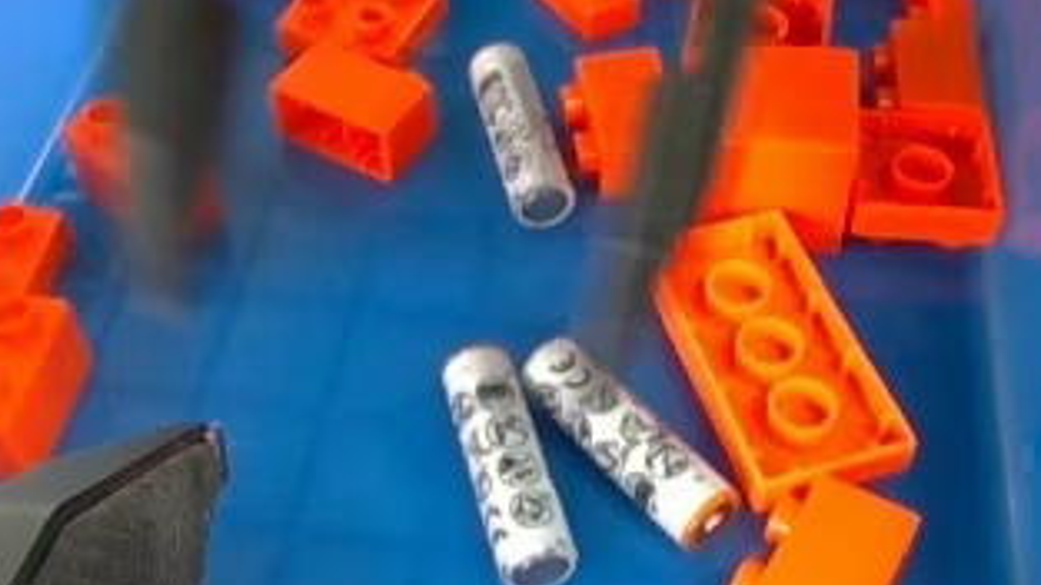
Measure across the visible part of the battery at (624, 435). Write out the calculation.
Real size ~ 4.5 cm
Opposite edges: (538, 349), (717, 527)
Size in the image = sqrt((717 - 538)**2 + (527 - 349)**2) = 252 px
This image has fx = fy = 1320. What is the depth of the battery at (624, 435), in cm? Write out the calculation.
Depth = focal length * real size / size in the image = 1320 * 4.5 / 252 = 23.6 cm
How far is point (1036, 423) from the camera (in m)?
0.215
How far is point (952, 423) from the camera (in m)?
0.231
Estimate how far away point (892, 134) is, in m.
0.267
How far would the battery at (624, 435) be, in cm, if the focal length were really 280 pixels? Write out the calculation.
Depth = focal length * real size / size in the image = 280 * 4.5 / 252 = 5.0 cm
